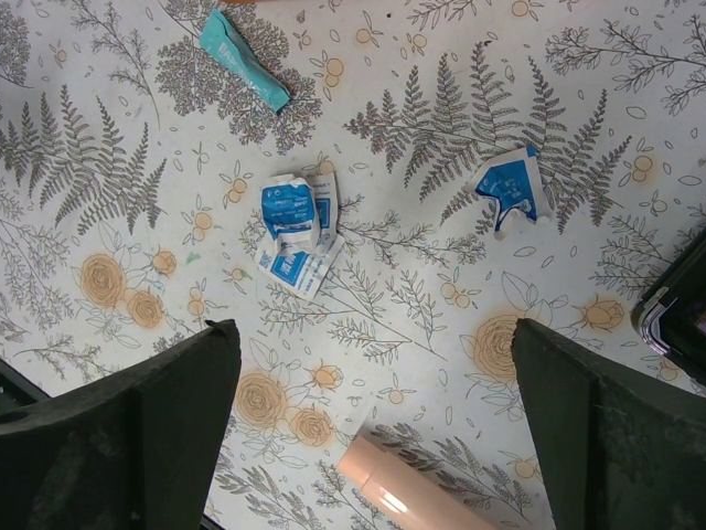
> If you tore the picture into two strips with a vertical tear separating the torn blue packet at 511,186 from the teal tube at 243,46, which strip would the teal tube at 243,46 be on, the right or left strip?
Left
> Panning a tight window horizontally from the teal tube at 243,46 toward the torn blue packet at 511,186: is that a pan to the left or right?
Right
